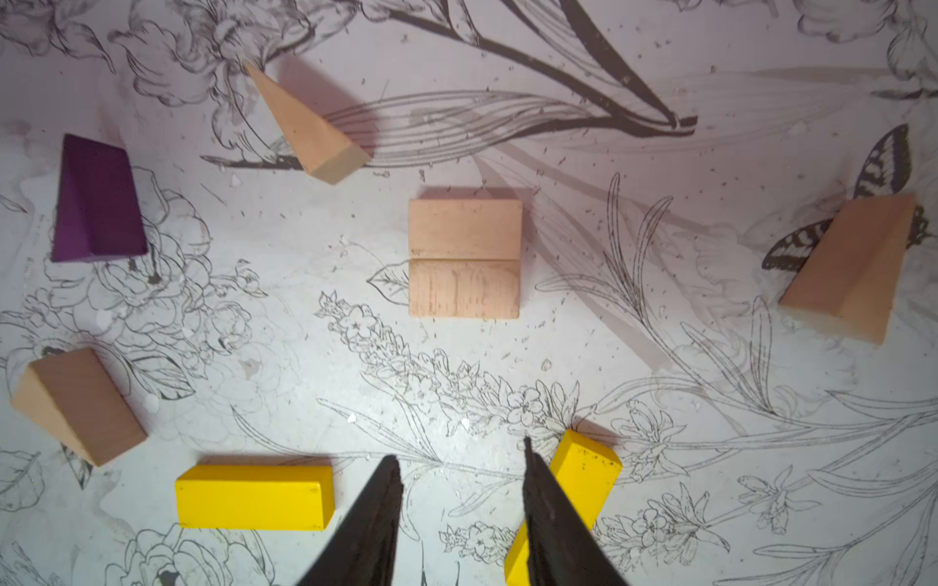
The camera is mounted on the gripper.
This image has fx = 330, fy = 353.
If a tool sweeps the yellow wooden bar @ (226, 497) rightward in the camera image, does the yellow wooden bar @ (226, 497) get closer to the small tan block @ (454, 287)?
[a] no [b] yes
b
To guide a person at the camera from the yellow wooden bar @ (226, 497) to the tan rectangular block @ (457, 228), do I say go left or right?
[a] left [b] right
b
